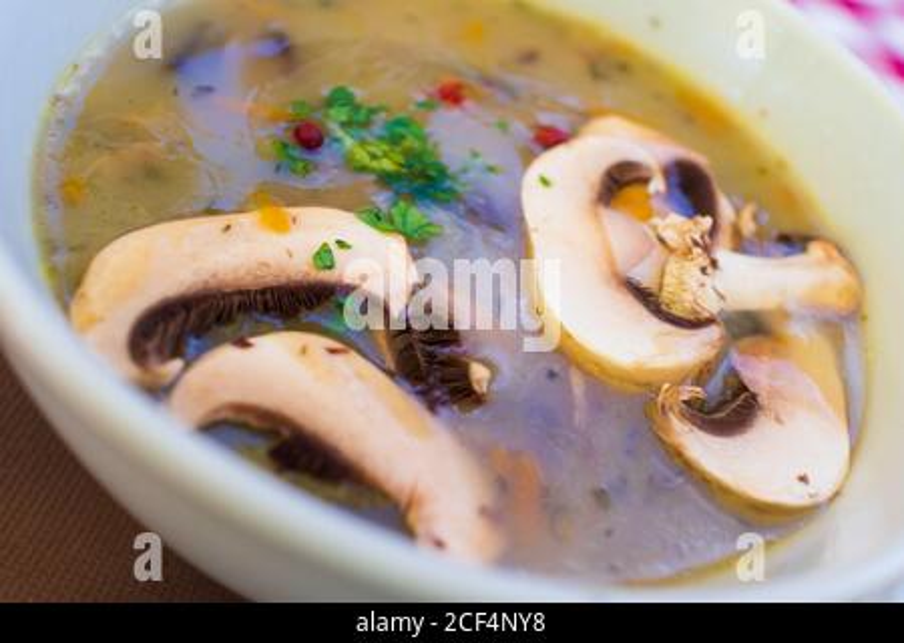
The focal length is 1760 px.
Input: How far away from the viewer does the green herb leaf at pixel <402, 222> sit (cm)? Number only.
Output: 21.4
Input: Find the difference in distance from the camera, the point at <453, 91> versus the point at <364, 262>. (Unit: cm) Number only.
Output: 4.3
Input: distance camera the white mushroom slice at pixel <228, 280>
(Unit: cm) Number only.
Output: 19.6
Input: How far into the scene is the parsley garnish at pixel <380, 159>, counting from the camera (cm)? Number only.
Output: 22.4
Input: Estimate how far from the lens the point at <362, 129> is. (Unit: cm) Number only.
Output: 23.1
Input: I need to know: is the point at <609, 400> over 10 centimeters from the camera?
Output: Yes
